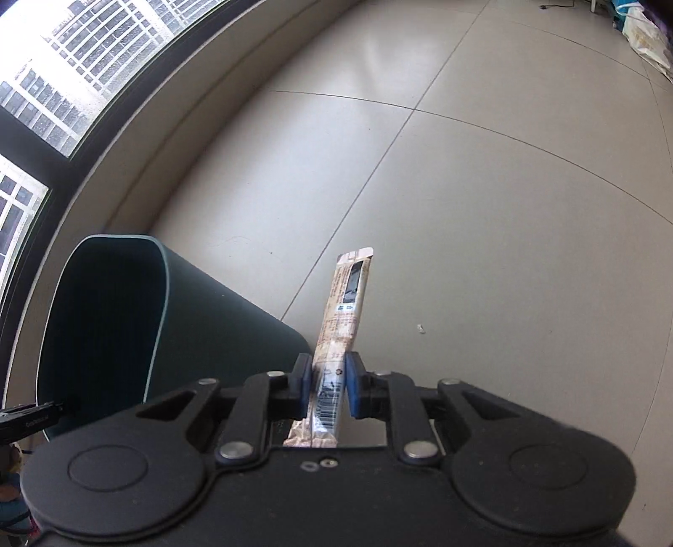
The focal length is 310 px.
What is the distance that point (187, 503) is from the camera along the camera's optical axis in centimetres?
3.9

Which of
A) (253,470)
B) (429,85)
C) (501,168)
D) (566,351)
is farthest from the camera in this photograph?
(429,85)

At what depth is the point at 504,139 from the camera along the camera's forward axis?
356mm

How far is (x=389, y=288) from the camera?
34.7 centimetres

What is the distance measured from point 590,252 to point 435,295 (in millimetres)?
206

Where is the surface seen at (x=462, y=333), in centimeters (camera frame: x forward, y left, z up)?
(30.3, -13.7, -4.7)

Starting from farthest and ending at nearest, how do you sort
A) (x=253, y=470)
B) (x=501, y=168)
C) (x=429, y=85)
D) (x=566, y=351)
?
(x=429, y=85), (x=501, y=168), (x=566, y=351), (x=253, y=470)

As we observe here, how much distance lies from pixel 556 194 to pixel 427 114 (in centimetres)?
22.5

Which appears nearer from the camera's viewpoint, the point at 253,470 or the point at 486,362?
the point at 253,470

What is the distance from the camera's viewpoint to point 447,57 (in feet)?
1.452

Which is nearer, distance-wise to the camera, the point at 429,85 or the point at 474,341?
the point at 474,341

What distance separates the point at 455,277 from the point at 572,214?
0.600 ft

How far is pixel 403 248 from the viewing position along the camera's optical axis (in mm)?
356

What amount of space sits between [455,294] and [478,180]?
6.17 inches

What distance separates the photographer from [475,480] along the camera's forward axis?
45 millimetres

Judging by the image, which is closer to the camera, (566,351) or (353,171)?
(566,351)

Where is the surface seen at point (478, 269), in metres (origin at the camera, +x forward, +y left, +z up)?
(0.319, -0.163, 0.021)

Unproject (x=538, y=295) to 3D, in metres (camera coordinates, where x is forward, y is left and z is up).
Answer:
(0.286, -0.224, -0.008)

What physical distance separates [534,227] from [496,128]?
16.9cm

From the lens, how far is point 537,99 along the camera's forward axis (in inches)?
14.12

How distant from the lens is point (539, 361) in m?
0.264

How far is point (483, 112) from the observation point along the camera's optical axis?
1.251 ft

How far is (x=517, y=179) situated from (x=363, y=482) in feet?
1.338
